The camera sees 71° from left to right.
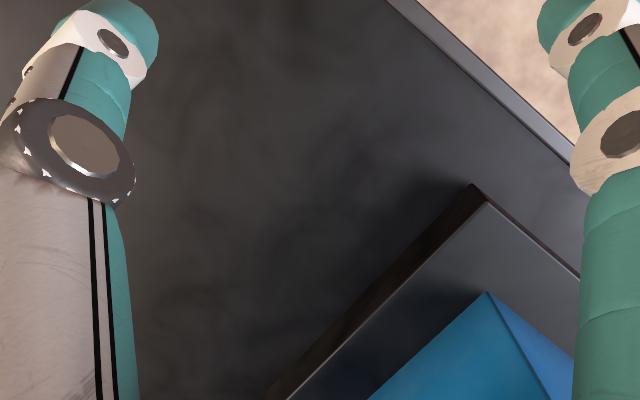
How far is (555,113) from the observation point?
1017 millimetres

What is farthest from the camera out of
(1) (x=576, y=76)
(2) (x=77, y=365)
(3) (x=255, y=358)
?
(3) (x=255, y=358)

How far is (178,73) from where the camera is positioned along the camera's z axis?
267 millimetres

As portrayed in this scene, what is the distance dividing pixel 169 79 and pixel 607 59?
0.801ft

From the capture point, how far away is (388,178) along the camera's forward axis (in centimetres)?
28.2

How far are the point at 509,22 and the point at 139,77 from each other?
3.401 ft

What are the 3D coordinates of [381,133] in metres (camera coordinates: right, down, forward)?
(0.037, -0.040, 0.273)

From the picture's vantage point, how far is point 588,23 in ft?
0.269

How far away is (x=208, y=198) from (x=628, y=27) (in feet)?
0.826

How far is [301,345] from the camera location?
1.071 feet

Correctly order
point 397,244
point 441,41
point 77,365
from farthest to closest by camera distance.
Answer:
point 397,244, point 441,41, point 77,365

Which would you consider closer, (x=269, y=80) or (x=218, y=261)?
(x=269, y=80)

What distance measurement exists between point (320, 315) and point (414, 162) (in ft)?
0.412

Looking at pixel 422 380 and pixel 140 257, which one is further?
pixel 140 257

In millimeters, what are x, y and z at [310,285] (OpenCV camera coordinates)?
(-7, 59, 310)

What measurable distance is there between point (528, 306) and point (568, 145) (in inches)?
3.87

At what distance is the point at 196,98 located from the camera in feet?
0.891

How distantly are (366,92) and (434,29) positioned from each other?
0.050 meters

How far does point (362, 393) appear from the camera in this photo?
29.5 centimetres

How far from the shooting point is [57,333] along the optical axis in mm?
45

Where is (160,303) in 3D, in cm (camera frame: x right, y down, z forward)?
(-11.3, 7.3, 32.0)

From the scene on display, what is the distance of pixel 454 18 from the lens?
37.87 inches

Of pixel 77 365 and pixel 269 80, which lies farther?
pixel 269 80
